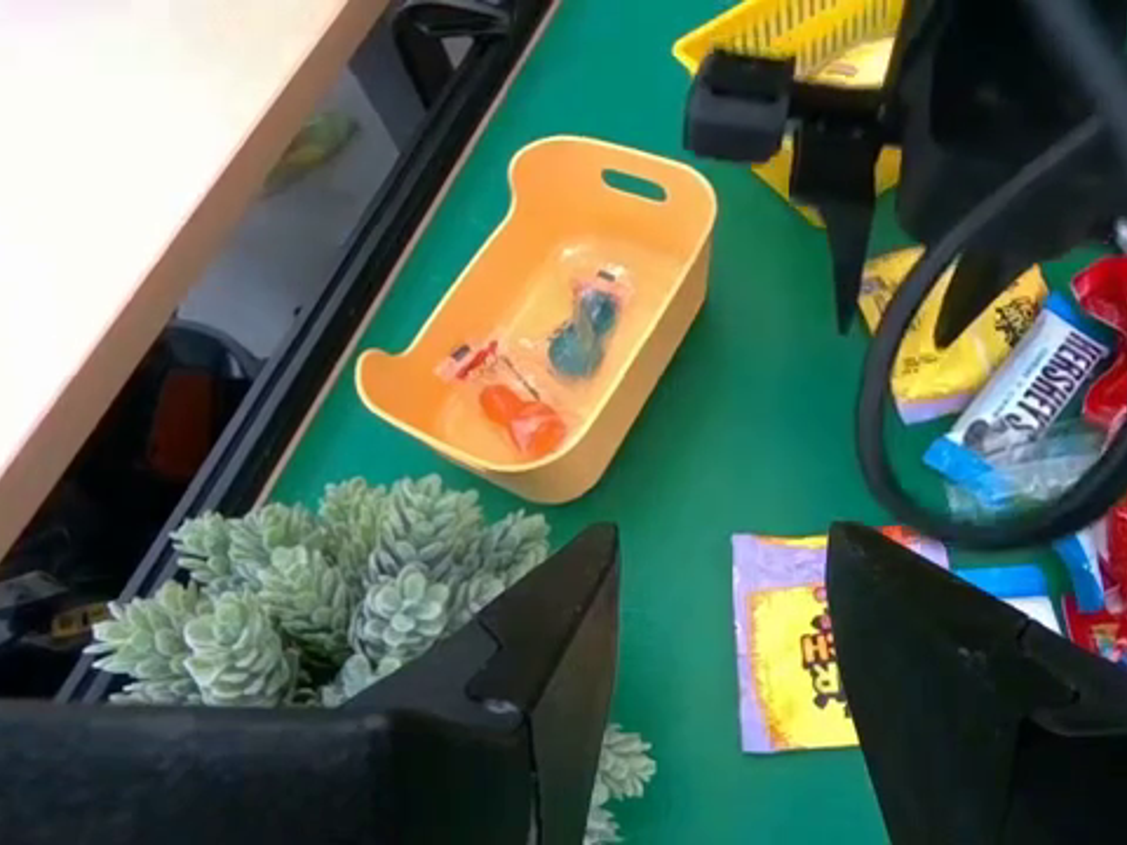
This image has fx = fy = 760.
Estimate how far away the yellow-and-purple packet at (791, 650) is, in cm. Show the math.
Real size ≈ 7.6 cm
Edges: (781, 539), (800, 747)
Size in pixels = √((800 - 781)² + (747 - 539)²) = 209 px
Depth = focal length · real size / size in pixels = 760 · 7.6 / 209 = 27.6 cm
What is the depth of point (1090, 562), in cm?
26.4
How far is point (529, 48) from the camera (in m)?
0.473
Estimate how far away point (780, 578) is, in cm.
29.1
